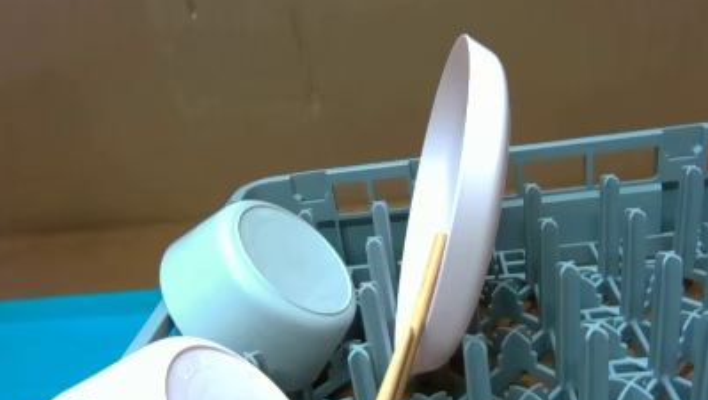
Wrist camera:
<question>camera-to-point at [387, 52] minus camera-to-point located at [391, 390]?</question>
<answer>That's about 35.5 centimeters.</answer>
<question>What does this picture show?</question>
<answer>A gray-blue dish rack holds an upright pale pink dish, with a tipped pale blue-green cup, another white rounded piece and a thin wooden stick nearby, in front of a brown background.</answer>
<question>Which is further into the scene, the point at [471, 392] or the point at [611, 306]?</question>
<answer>The point at [611, 306], by depth.</answer>
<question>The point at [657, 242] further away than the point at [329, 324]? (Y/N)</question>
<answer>Y</answer>
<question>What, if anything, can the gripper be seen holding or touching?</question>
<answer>No gripper is clearly visible, so I can't tell.</answer>
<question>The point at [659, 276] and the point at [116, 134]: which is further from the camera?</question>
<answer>The point at [116, 134] is deeper.</answer>
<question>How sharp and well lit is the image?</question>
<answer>It is lit well enough to see the objects clearly, though the image is slightly soft.</answer>
